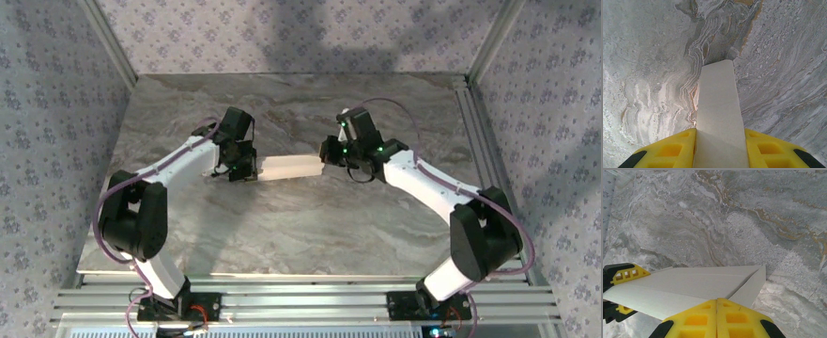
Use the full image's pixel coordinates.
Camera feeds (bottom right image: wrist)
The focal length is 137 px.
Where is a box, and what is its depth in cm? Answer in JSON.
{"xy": [691, 286], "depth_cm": 14.5}
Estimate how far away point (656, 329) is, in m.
0.058
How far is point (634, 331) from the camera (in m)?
0.376
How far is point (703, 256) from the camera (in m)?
0.279
